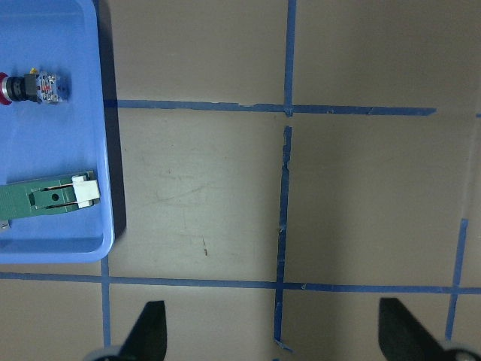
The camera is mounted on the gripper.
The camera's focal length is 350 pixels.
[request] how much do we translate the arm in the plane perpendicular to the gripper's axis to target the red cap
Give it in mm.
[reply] left: 301 mm / up: 124 mm
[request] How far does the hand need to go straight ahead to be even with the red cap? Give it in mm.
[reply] 270 mm
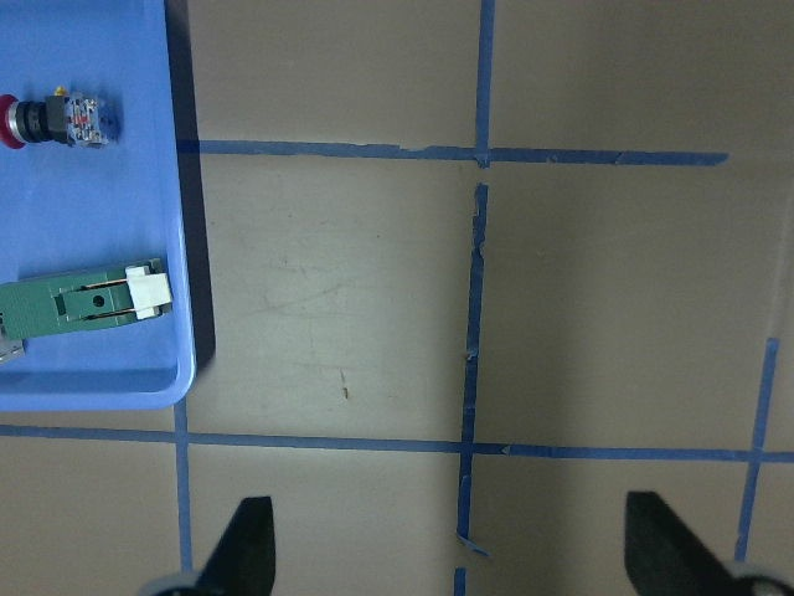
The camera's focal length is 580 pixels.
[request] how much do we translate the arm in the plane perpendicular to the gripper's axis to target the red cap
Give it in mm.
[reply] left: 297 mm / up: 172 mm
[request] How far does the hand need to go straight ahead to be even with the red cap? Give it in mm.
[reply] 270 mm
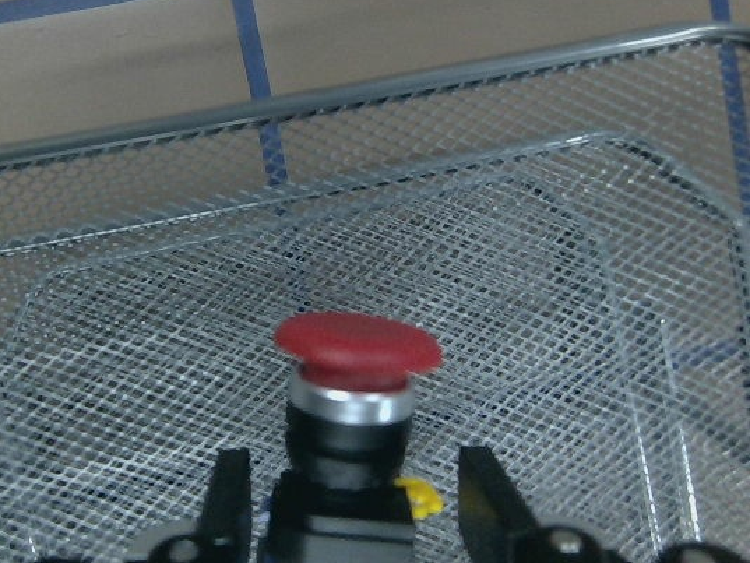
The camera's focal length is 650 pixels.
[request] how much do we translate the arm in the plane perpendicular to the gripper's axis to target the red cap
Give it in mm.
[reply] left: 1 mm / up: 33 mm
